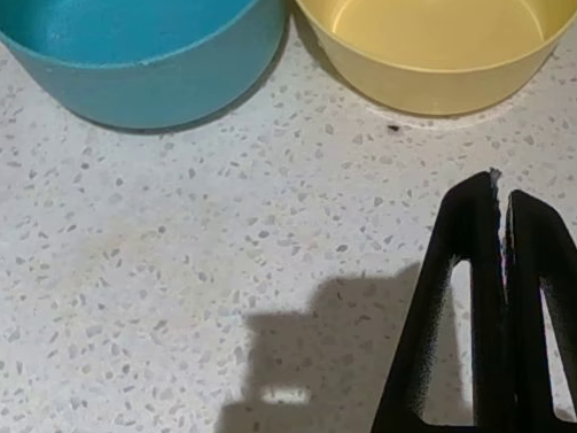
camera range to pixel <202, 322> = 28cm
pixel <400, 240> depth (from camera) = 28cm
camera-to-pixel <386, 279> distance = 28cm
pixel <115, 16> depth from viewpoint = 34cm
